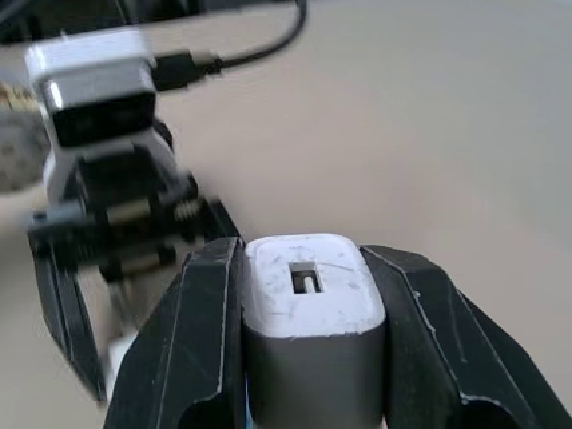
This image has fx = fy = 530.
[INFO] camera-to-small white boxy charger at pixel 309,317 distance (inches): 3.1
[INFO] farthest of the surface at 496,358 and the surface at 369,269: surface at 369,269
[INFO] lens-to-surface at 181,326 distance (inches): 2.6
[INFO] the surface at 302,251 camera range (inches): 3.7
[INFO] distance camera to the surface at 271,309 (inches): 3.1
